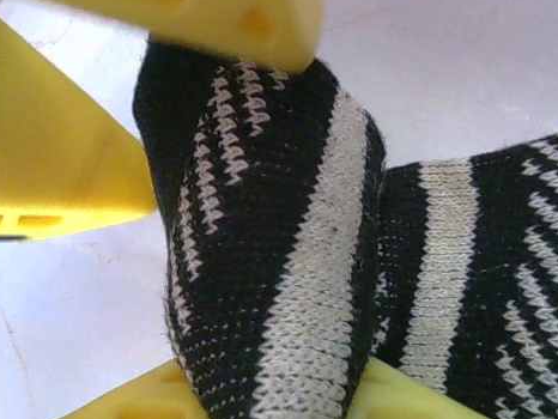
1. Determine whether the spot at 466,225 or the spot at 155,344 is closer to the camera. Format: JSON
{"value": "spot at 466,225"}
2. As seen in the photo, which lies farther from the camera: the spot at 473,71 or the spot at 235,134? Format: JSON
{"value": "spot at 473,71"}
3. Let me know the depth of the spot at 49,113. Measure in centimetres. Format: JSON
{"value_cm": 11.0}
